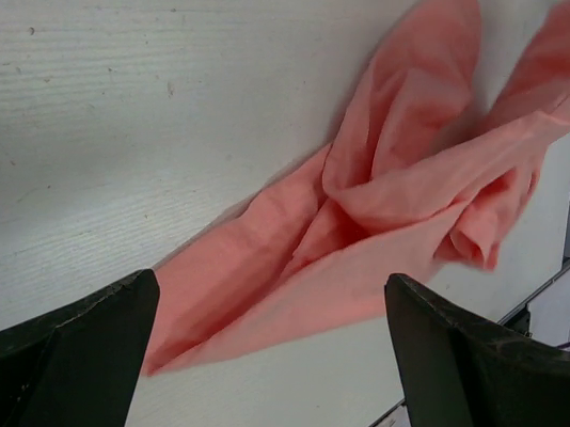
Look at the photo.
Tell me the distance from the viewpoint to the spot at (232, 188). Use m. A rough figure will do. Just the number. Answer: 0.27
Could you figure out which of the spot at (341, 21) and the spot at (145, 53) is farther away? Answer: spot at (341, 21)
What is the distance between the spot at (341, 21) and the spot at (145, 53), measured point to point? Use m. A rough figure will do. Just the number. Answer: 0.15
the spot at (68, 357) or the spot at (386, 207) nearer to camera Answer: spot at (68, 357)
